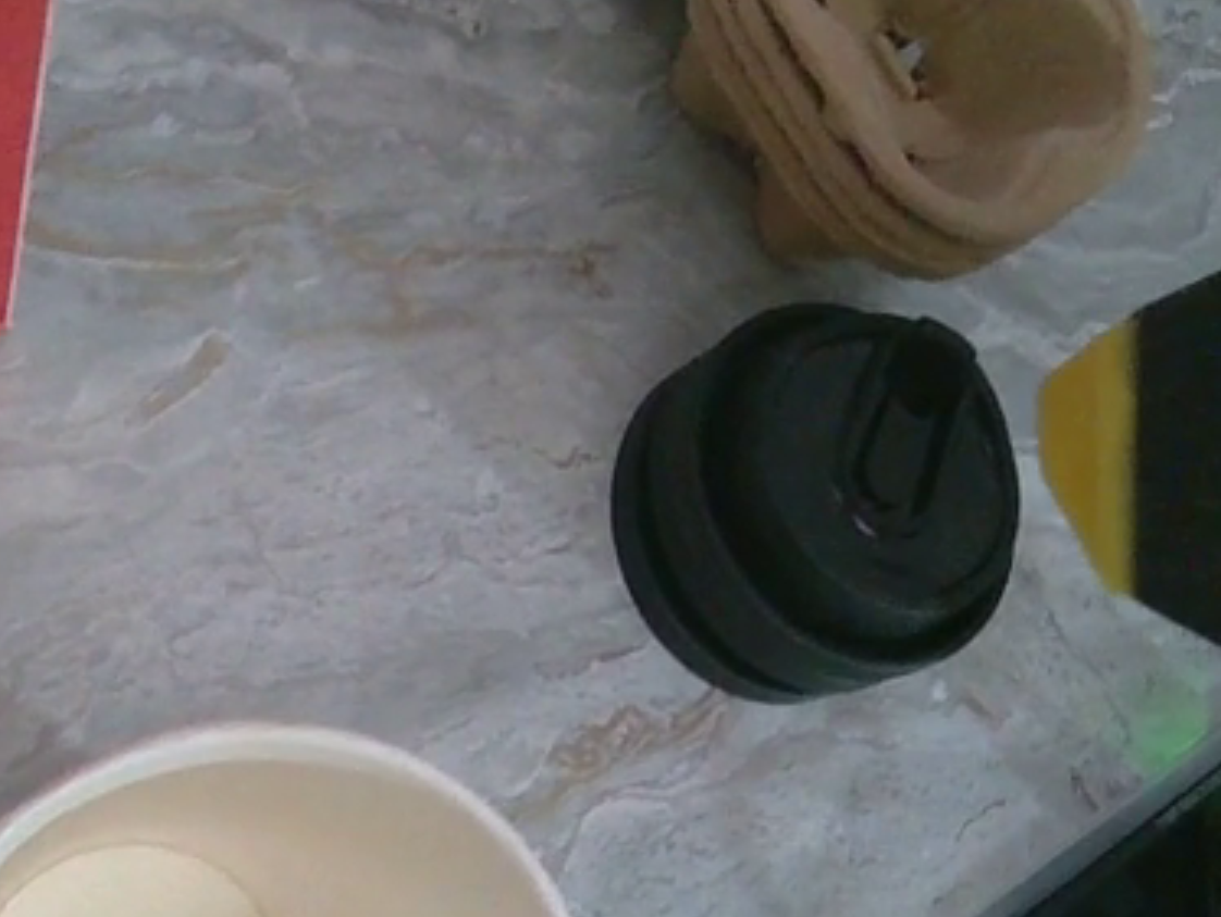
To hold on to the black lid for as long as possible while panning, which way should the camera go, right or left?
Options: left | right
-> right
For someone standing in front of the camera and facing it, is the black lid to their right or left?
Options: right | left
-> left
